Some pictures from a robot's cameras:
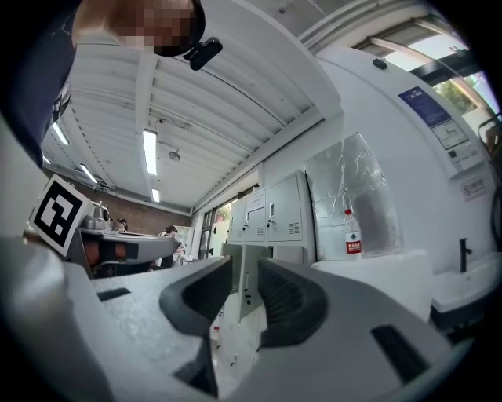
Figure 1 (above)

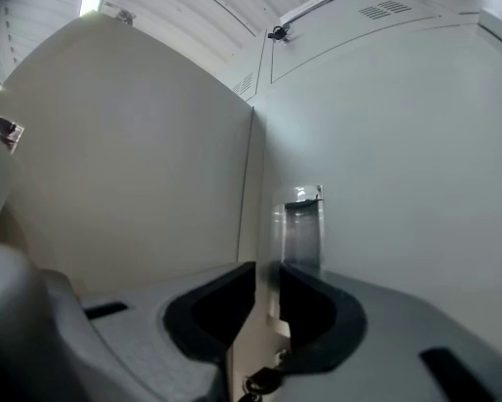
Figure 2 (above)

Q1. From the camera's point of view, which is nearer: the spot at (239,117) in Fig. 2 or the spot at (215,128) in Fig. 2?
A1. spot at (215,128) in Fig. 2

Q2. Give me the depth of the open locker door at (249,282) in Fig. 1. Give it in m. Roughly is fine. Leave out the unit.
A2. 0.6

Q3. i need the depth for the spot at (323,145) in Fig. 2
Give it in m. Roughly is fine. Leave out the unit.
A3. 0.1

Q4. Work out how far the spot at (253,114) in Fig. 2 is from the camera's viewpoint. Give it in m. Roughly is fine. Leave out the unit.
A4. 0.2

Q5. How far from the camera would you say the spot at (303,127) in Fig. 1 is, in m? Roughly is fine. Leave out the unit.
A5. 1.3

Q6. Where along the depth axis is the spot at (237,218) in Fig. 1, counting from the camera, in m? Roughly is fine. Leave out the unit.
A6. 1.2

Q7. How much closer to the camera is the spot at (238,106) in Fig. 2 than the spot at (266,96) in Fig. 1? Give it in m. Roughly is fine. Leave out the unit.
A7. 0.9

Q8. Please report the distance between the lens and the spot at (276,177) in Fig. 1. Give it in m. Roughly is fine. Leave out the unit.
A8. 1.6

